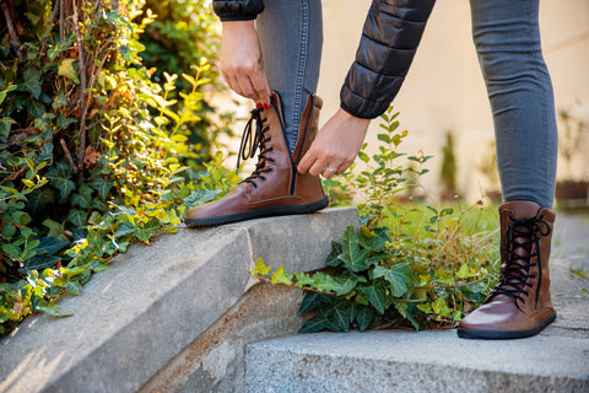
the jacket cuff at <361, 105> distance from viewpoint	124 cm
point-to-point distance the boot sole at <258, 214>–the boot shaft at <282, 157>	11 cm
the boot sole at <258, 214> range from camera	134 cm
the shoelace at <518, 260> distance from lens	131 cm
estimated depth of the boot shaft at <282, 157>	136 cm
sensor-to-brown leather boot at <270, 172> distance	135 cm
